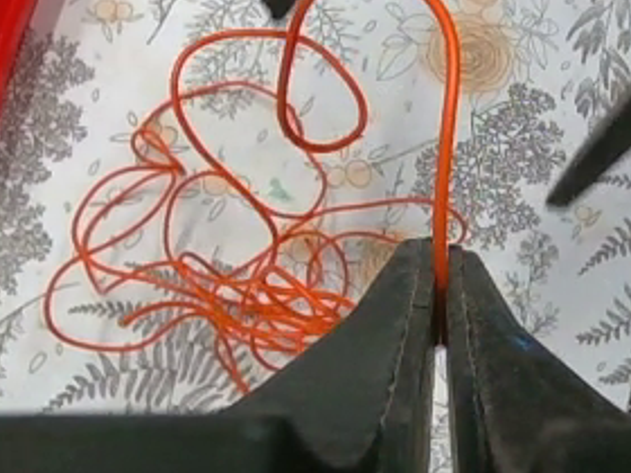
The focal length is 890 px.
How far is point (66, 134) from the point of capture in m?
0.392

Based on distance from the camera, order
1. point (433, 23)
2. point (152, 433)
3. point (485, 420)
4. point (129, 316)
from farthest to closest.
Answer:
point (433, 23) > point (129, 316) > point (485, 420) > point (152, 433)

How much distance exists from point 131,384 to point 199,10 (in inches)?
6.51

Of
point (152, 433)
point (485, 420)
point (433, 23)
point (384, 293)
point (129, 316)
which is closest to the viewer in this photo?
point (152, 433)

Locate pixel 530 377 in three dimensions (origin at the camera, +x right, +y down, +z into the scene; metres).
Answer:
(0.022, 0.014, 0.089)

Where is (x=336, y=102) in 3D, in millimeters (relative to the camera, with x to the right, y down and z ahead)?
(10, -60, 397)

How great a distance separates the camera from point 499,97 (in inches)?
15.64

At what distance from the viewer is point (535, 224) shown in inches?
15.16

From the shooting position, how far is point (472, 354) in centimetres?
9.6

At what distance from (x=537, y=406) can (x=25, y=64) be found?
1.183 ft

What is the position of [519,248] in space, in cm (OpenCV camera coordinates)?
(9.0, 0.6, 38.3)

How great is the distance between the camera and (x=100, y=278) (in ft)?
1.244

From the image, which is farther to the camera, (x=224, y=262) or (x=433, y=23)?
(x=433, y=23)

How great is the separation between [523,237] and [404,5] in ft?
0.402

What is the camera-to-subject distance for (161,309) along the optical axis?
377 mm

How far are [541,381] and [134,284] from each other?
306 millimetres

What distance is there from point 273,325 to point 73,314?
80mm

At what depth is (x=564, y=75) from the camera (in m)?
0.401

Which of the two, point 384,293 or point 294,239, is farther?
point 294,239

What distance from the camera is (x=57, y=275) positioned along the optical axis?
37.9 centimetres

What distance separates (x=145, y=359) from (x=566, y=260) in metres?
0.181

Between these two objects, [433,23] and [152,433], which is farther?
[433,23]

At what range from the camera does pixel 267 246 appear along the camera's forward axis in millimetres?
382
